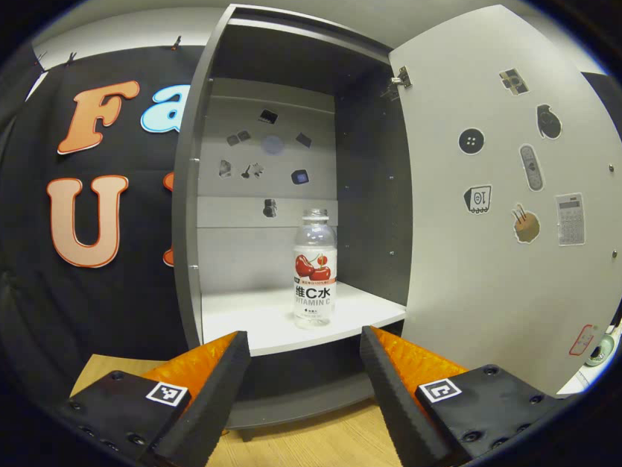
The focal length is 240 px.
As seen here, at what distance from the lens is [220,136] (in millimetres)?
499

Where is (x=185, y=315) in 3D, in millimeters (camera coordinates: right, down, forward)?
(-136, 103, 220)

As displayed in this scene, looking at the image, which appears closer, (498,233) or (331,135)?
(498,233)

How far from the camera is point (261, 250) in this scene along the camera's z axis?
0.548 meters

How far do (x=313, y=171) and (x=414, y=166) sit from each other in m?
0.289

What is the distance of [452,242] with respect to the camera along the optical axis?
313 mm

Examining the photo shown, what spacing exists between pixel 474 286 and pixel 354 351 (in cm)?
38.4

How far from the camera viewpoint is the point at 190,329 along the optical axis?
8.77 inches

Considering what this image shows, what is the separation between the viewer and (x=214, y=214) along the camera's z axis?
0.496 m

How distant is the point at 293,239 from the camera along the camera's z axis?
0.576 m

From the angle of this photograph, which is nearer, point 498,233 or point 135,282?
point 498,233

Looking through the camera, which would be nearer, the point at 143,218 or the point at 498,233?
the point at 498,233

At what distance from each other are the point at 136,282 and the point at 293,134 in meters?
0.636

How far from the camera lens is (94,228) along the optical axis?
466 mm

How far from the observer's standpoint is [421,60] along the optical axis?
0.995ft

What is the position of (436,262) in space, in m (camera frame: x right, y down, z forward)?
(0.200, 0.054, 0.341)

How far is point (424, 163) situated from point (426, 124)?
81 millimetres

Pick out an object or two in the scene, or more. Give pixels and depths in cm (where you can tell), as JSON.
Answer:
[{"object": "bottle", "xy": [314, 268], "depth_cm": 32.1}, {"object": "open cabinet door", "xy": [511, 199]}]
